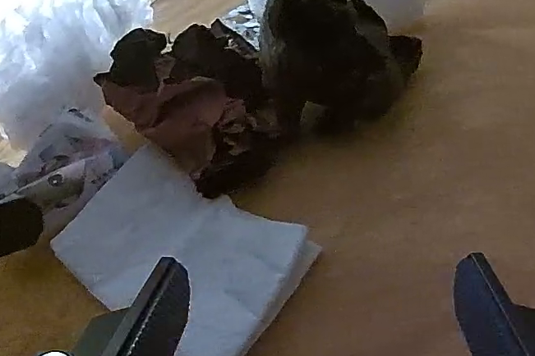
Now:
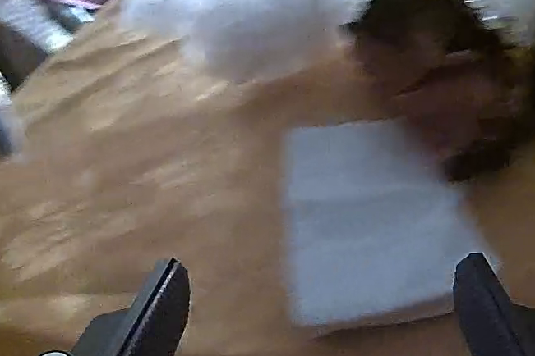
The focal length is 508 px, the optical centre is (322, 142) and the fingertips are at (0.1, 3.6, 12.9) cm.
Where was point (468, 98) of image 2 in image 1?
[199, 120]
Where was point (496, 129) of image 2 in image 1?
[244, 141]
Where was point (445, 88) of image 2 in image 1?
[182, 115]
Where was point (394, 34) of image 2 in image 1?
[140, 75]
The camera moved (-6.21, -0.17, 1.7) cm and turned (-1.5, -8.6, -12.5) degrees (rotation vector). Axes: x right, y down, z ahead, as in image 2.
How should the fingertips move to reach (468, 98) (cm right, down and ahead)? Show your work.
Same point in image 1: (199, 120)
Lens distortion: small
With the camera's turn undone = (199, 120) rotated by (1.5, 8.6, 12.5) degrees = (286, 90)
Disparity in x = 286 - 468 = -182 px
Pixels from centre = 286 - 322 = -36 px
Depth = (focal length · move right - pixels from centre · move ahead) / disparity = (508 · (-6.21) - (-36) · 1.7) / (-182) = (-3154.68 - (-61.2)) / (-182) = -3093.48 / (-182) = 17.0 cm
Right of the camera ≈ 5.1 cm
Down from the camera ≈ -1.5 cm
From the fingertips = (right, down, depth) - fingertips = (5.1, -1.5, 17.0) - (0.1, 3.6, 12.9) = (5.0, -5.1, 4.1) cm
Would closing now pinch that exact spot? no
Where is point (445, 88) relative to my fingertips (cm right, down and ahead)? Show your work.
Same point in image 1: (182, 115)
Lens distortion: small
With the camera's turn undone = (182, 115) rotated by (1.5, 8.6, 12.5) degrees = (271, 82)
Disparity in x = 271 - 445 = -174 px
Pixels from centre = 271 - 322 = -51 px
Depth = (focal length · move right - pixels from centre · move ahead) / disparity = (508 · (-6.21) - (-51) · 1.7) / (-174) = (-3154.68 - (-86.7)) / (-174) = -3067.98 / (-174) = 17.6 cm
Right of the camera = (x - centre x) · depth / focal length = (445 - 322) · 17.6 / 508 = 4.3 cm
Down from the camera = (y - centre y) · depth / focal length = (88 - 142) · 17.6 / 508 = -1.9 cm
From the fingertips = (right, down, depth) - fingertips = (4.3, -1.9, 17.6) - (0.1, 3.6, 12.9) = (4.2, -5.5, 4.7) cm
Would closing now pinch that exact spot? no
